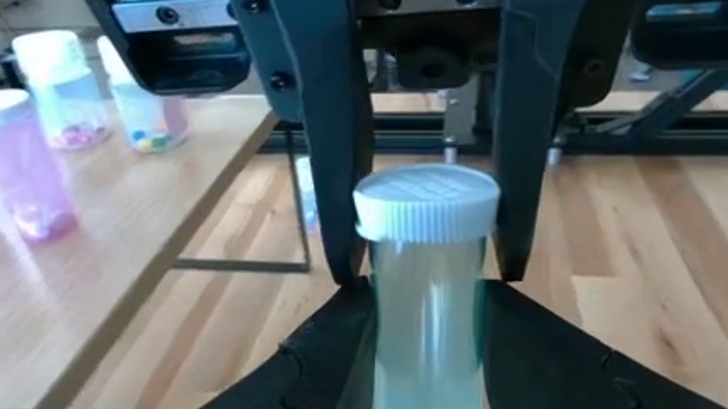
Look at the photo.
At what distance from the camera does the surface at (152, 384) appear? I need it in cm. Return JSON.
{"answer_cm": 35.7}
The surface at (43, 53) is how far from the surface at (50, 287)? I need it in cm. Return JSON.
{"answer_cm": 15.8}
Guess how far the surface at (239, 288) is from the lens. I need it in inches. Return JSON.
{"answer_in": 17.0}
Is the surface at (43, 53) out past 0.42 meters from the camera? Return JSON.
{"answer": false}
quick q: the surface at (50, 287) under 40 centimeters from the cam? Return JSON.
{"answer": true}
